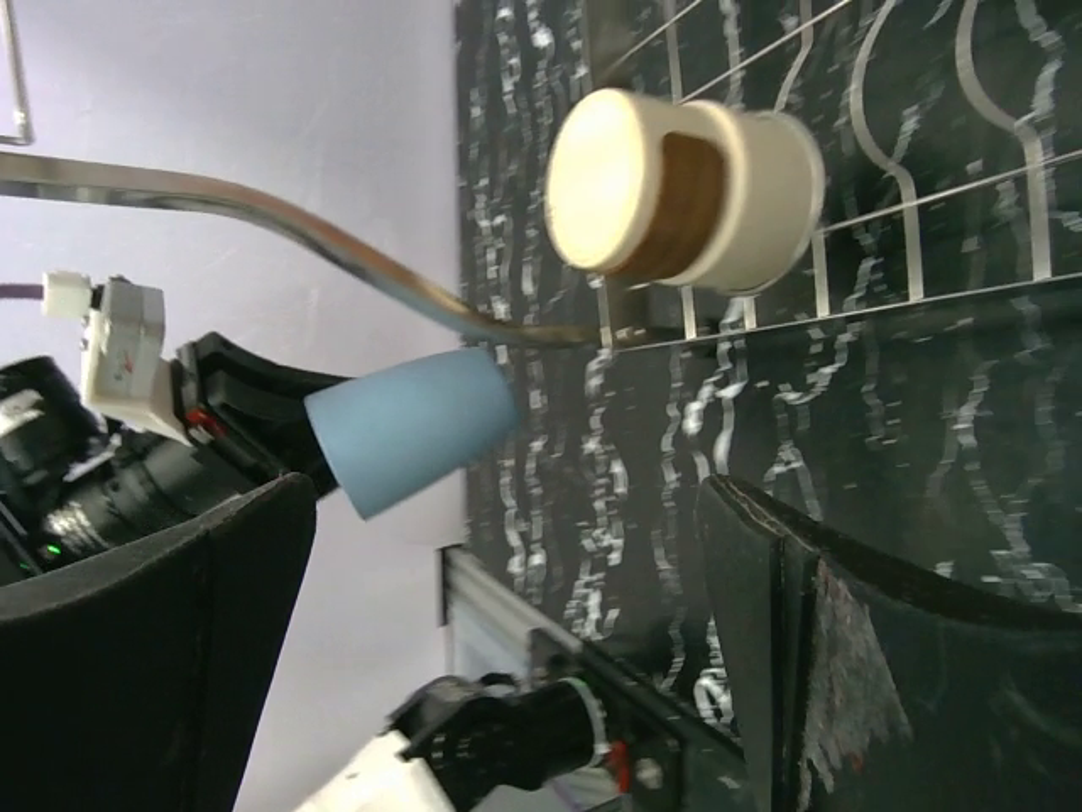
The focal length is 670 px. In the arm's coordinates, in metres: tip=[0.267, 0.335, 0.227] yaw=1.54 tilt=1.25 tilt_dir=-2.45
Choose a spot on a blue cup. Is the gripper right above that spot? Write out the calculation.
Blue cup: at (396, 427)
Where the gripper would land: (1006, 435)
Gap right in the picture ≈ -0.207 m
Gap up in the picture ≈ -0.009 m
Picture right, in the arm's axes = (cos(yaw), sin(yaw)) = (cos(1.54), sin(1.54)) = (0.031, 1.000)
Picture up, in the arm's axes = (-sin(yaw), cos(yaw)) = (-1.000, 0.031)
Move = gap right × picture right + gap up × picture up = -0.207 × (0.031, 1.000) + (-0.009) × (-1.000, 0.031) = (0.003, -0.207) m
New position = tip + move = (0.267, 0.335) + (0.003, -0.207) = (0.270, 0.128) m
Length of the move = √(0.003² + (-0.207)²) = 0.207 m
Lined up (within 0.02 m)? 0.207 ≥ 0.02, so no
